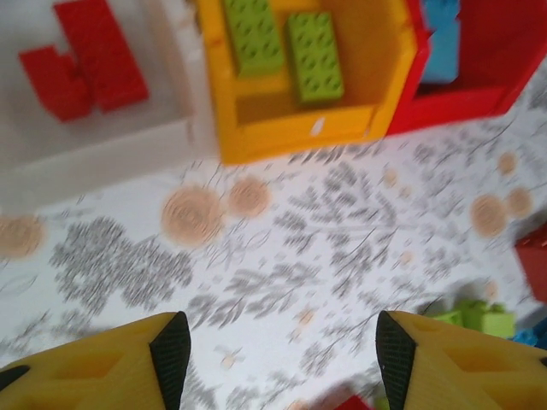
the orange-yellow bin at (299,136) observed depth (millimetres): 217
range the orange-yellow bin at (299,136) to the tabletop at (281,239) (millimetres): 77
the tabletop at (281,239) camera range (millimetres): 247
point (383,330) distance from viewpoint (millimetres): 88
